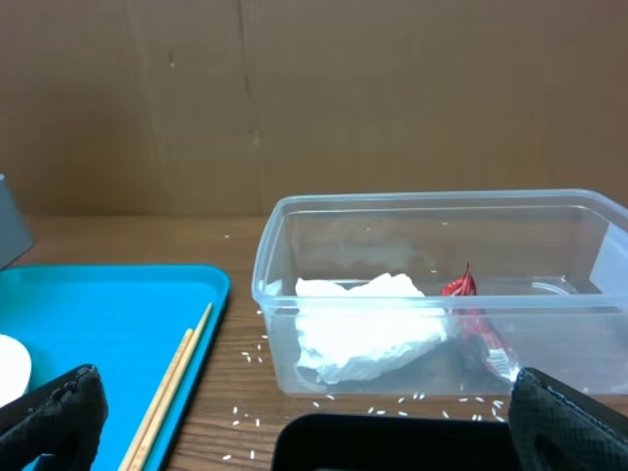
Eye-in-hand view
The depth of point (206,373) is 0.354 m.
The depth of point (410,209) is 0.429 m.
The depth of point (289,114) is 0.573 m.
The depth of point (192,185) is 0.638 m.
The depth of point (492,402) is 0.316 m.
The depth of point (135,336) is 0.396 m.
